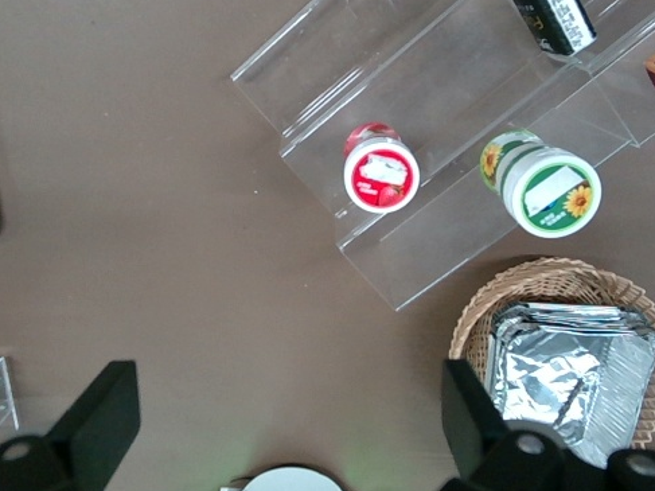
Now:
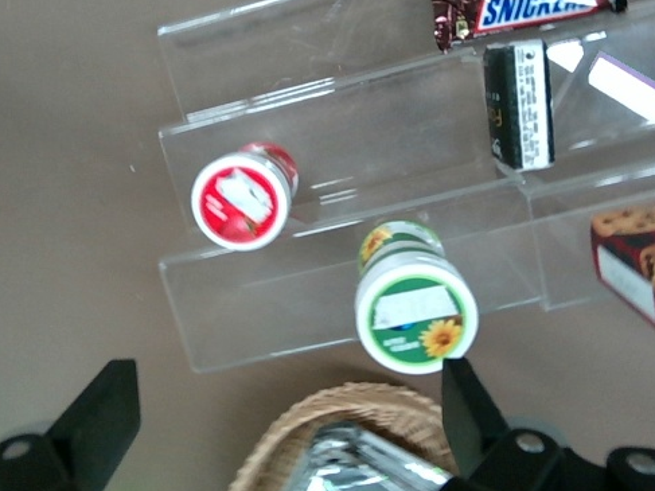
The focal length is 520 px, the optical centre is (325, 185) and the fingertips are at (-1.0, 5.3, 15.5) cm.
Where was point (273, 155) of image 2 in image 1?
[378, 130]
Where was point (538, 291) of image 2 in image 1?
[626, 136]
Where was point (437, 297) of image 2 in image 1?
[565, 175]
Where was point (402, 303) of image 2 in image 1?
[542, 190]
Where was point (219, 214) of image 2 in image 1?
[371, 192]
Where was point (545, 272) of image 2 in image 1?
[625, 120]
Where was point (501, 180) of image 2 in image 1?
[561, 69]
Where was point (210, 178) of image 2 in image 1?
[353, 170]
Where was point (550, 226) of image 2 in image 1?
[613, 84]
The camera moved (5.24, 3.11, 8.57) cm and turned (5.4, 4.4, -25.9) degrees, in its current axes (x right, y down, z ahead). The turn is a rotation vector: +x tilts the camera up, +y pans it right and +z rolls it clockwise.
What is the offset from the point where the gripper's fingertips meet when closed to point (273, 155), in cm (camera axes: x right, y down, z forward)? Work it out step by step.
Match in image 1: (378, 130)
Lens distortion: small
Corrected for the turn = (378, 130) rotated by (-5.4, -4.4, 25.9) degrees = (347, 197)
Disparity in x = 347 − 273 = 74 px
Pixels from centre = 347 − 325 = 22 px
Depth = (focal length × move right − pixels from centre × move ahead) / disparity = (520 × 5.24 − 22 × 8.57) / 74 = (2724.8 − 188.54) / 74 = 2536.26 / 74 = 34.3 cm
Right of the camera = (x − centre x) × depth / focal length = (273 − 325) × 34.3 / 520 = -3.4 cm
Down from the camera = (y − centre y) × depth / focal length = (155 − 185) × 34.3 / 520 = -2.0 cm
Offset = (right, down, depth) − fingertips = (-3.4, -2.0, 34.3) − (-1.0, 5.3, 15.5) = (-2.4, -7.3, 18.8) cm
Would closing now pinch that exact spot? no
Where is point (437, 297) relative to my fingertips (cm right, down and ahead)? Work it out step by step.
Match in image 1: (565, 175)
Lens distortion: small
Corrected for the turn = (565, 175) rotated by (-5.4, -4.4, 25.9) degrees = (492, 317)
Disparity in x = 492 − 437 = 55 px
Pixels from centre = 492 − 325 = 167 px
Depth = (focal length × move right − pixels from centre × move ahead) / disparity = (520 × 5.24 − 167 × 8.57) / 55 = (2724.8 − 1431.19) / 55 = 1293.61 / 55 = 23.5 cm
Right of the camera = (x − centre x) × depth / focal length = (437 − 325) × 23.5 / 520 = 5.1 cm
Down from the camera = (y − centre y) × depth / focal length = (297 − 185) × 23.5 / 520 = 5.1 cm
Offset = (right, down, depth) − fingertips = (5.1, 5.1, 23.5) − (-1.0, 5.3, 15.5) = (6.1, -0.2, 8.0) cm
Would closing now pinch that exact spot? no
